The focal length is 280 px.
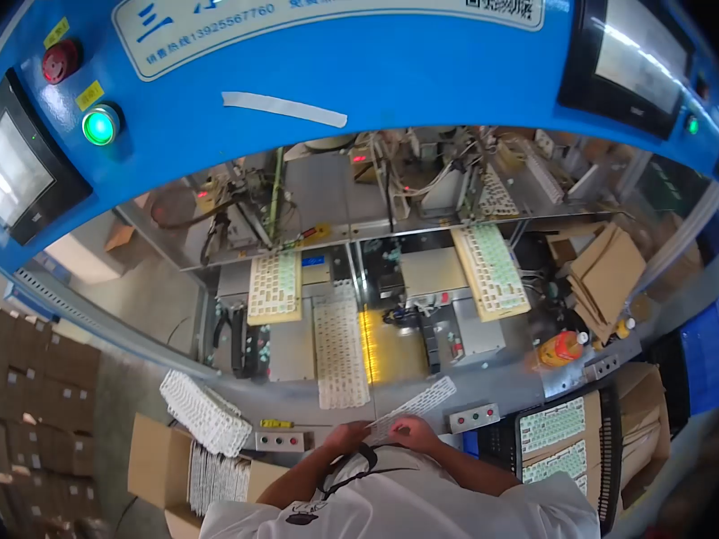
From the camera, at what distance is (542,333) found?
0.846 metres

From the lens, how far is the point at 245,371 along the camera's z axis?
78.7cm

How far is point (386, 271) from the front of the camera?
95.5cm

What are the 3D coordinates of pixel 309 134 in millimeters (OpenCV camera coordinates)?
(-29, -80, 148)

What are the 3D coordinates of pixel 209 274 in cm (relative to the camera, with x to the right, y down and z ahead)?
(-56.2, 1.7, 93.2)

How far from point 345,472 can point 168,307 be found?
1816 millimetres

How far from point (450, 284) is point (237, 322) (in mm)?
636

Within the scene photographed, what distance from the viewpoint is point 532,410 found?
66.2 cm

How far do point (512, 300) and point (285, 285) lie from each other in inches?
23.37

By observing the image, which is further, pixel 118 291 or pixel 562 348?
pixel 118 291

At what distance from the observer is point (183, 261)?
78.7cm

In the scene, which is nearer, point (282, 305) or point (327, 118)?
point (327, 118)

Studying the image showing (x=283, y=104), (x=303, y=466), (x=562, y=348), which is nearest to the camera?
(x=283, y=104)

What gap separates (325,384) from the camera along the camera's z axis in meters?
0.744

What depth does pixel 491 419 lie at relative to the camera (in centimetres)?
62.1

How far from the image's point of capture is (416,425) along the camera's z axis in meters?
0.545

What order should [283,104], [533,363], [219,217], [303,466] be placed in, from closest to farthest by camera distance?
[283,104]
[303,466]
[219,217]
[533,363]

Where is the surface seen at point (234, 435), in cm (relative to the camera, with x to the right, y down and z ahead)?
(-36.6, 49.6, 65.3)

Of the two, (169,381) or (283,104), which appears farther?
(169,381)

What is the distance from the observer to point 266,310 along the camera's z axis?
68.2 centimetres

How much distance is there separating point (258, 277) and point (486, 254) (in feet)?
2.071

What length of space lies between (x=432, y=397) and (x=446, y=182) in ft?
1.838

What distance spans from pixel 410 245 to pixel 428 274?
0.964 feet
